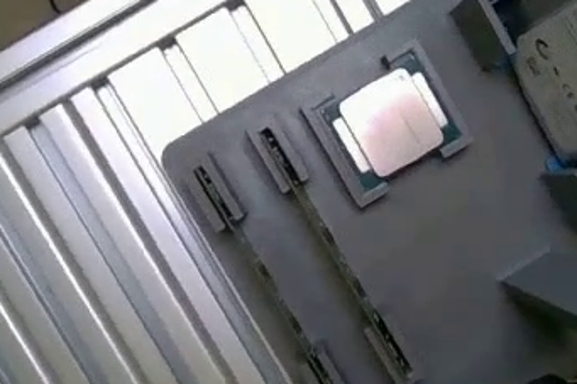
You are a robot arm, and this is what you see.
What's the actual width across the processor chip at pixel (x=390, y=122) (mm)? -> approximately 49 millimeters
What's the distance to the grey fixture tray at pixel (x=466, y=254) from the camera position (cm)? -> approximately 33.4 centimeters
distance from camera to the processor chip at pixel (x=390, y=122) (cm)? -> approximately 31.6 centimeters
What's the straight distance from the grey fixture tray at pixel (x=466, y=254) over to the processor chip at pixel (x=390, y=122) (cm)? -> approximately 7.8 centimeters
